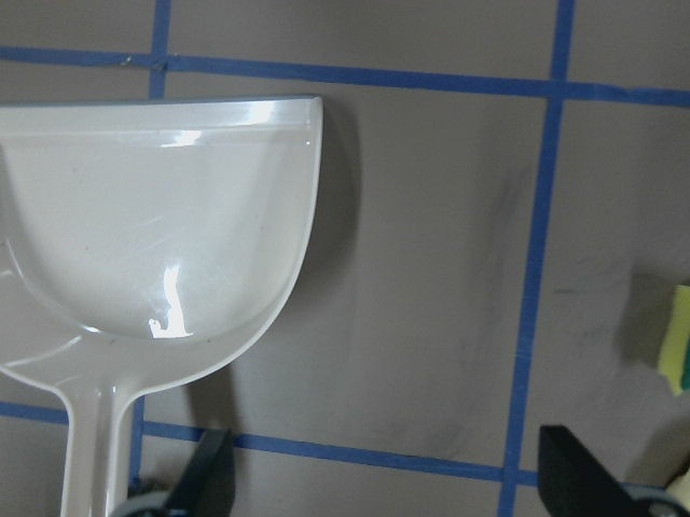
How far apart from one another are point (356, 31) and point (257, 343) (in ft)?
0.659

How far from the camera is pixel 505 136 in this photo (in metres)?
0.296

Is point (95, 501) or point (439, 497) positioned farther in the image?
point (439, 497)

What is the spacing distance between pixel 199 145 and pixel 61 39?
11.3 cm

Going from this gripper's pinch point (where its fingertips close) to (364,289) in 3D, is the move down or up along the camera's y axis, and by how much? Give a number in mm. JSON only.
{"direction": "up", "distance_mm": 40}

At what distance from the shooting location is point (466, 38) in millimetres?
293

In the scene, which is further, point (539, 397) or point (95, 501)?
point (539, 397)

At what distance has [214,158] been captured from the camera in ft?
1.018

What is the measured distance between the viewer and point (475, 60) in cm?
29.3

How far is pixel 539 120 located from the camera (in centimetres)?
29.3

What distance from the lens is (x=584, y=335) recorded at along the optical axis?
301 millimetres

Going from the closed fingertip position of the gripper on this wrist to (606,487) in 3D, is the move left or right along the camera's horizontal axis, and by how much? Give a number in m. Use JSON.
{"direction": "right", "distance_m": 0.046}

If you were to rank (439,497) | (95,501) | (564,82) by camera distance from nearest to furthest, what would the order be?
(95,501) < (564,82) < (439,497)

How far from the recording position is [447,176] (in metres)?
0.300

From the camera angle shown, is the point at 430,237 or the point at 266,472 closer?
the point at 430,237

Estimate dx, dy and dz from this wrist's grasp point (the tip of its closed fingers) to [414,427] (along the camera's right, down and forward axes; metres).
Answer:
(0.031, 0.047, 0.155)

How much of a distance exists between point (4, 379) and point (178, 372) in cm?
16.0

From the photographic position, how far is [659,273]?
29.4 centimetres

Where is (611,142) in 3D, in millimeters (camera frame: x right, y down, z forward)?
(154, -68, 290)

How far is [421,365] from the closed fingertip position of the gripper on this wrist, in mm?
155

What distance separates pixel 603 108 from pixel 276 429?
27.9 cm

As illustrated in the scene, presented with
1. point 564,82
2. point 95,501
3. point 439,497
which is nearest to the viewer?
point 95,501

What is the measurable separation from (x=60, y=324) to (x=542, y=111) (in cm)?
33.1

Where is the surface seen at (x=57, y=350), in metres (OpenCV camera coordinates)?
(-0.175, 0.055, 0.302)

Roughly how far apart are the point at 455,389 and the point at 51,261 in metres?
0.273

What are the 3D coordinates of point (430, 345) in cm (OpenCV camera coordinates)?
(5.2, 5.3, 31.0)

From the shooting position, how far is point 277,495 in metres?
0.327
